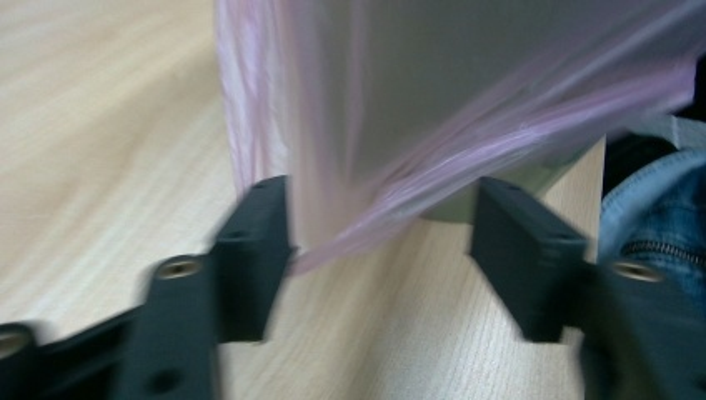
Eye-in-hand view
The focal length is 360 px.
Prompt: Figure out the depth difference between pixel column 195, row 109 and the closer pixel column 45, row 275
Use mm.
Response: approximately 75 mm

Prompt: Figure out the depth difference between pixel column 452, row 250 and the closer pixel column 94, row 299
Use mm.
Response: approximately 33 mm

Prompt: Figure out the depth difference between pixel column 105, row 234 and the closer pixel column 272, row 252
Use mm.
Response: approximately 84 mm

Prompt: How far is pixel column 640, row 130 from me, looking through this camera? Use mm.
Response: approximately 364 mm

Prompt: distance pixel column 272, row 252 and pixel column 94, row 299
Use mm.
Response: approximately 114 mm

